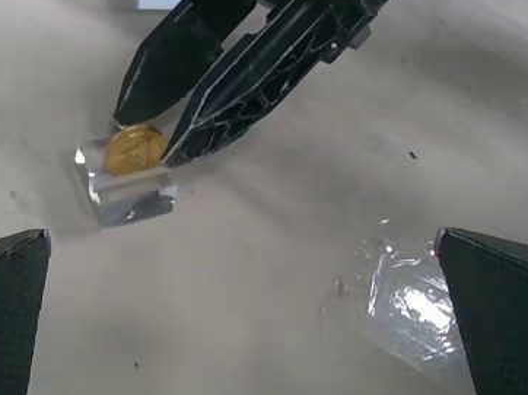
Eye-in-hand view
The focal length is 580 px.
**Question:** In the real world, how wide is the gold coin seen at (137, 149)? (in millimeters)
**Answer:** 16 millimeters

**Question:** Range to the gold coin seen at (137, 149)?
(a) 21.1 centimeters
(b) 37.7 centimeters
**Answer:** (a) 21.1 centimeters

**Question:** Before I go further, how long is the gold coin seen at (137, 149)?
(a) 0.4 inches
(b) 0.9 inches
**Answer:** (b) 0.9 inches

